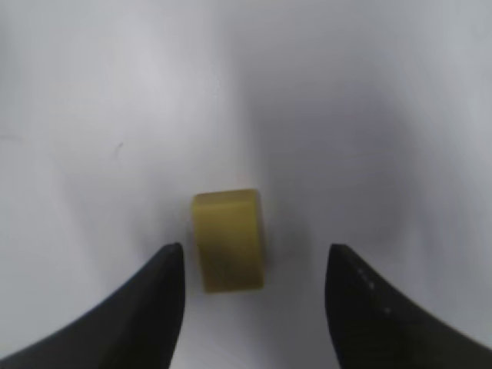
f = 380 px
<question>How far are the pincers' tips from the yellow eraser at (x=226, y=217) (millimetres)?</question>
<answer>approx. 19mm</answer>
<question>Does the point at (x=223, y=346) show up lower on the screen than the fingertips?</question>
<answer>yes</answer>
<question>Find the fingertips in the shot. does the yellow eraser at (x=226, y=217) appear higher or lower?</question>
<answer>higher</answer>
